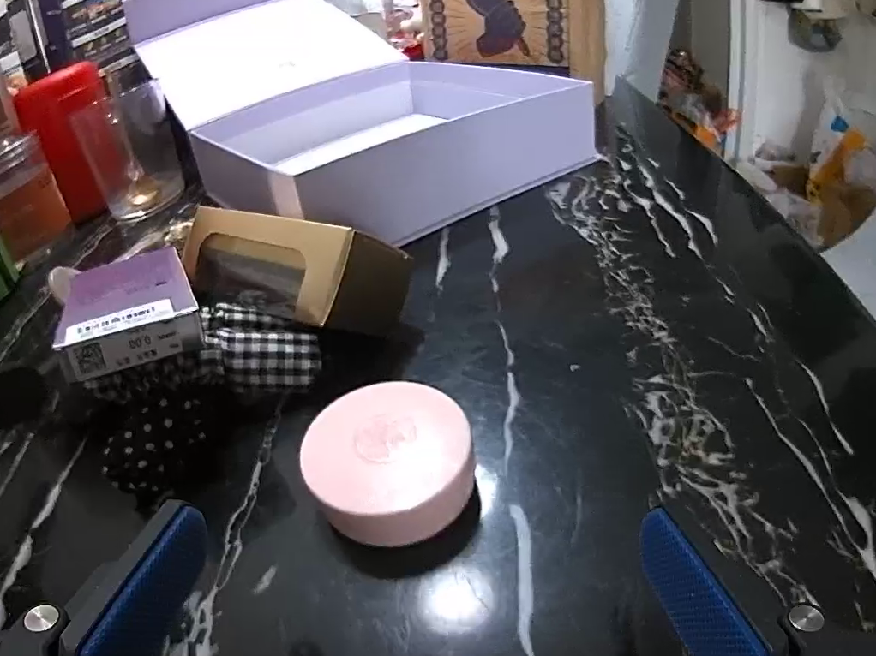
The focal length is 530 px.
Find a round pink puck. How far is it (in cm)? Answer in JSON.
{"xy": [384, 453], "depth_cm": 14.4}
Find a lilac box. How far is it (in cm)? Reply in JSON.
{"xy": [308, 121], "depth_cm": 42.5}
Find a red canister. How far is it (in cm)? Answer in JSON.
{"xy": [46, 101], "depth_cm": 35.1}
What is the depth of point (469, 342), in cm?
21.0
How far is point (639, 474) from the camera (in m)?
0.150
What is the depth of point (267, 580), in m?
0.139
